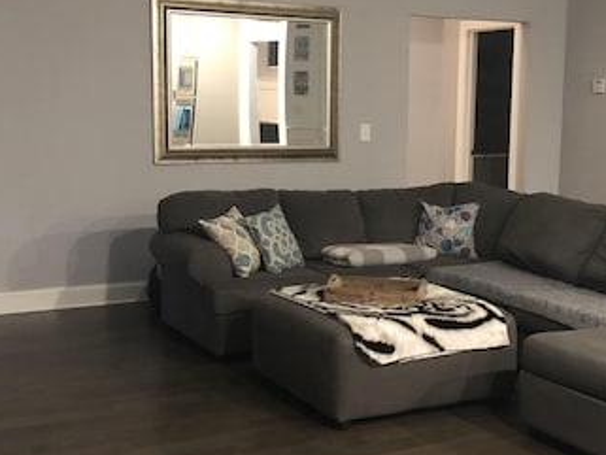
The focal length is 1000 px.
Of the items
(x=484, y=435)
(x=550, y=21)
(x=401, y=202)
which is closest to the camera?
(x=484, y=435)

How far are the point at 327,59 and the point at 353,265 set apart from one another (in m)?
1.88

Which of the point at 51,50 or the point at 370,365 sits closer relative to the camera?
the point at 370,365

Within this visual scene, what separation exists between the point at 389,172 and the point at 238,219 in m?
1.99

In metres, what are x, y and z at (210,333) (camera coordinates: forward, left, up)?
(5.12, 0.46, -0.54)

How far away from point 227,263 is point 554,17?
153 inches

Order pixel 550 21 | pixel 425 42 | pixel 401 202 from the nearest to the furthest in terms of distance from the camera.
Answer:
1. pixel 401 202
2. pixel 550 21
3. pixel 425 42

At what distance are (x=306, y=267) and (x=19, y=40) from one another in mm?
2159

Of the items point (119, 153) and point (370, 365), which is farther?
point (119, 153)

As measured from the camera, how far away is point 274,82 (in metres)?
6.81

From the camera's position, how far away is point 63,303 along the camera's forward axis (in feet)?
20.9

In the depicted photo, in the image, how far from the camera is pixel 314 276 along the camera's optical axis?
17.9ft

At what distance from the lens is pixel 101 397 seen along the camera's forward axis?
4529 mm

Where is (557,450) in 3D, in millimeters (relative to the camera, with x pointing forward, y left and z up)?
(3830, -993, -869)

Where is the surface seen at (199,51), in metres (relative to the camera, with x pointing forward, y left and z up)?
(6.54, 0.67, 1.13)

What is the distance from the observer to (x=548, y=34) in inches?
307

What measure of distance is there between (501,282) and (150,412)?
1.96 metres

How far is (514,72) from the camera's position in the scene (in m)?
8.02

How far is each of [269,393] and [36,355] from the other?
1369 mm

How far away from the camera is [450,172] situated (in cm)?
959

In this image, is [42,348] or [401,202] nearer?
[42,348]

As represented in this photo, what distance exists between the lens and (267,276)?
5444 mm

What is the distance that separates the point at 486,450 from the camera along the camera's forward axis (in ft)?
12.6
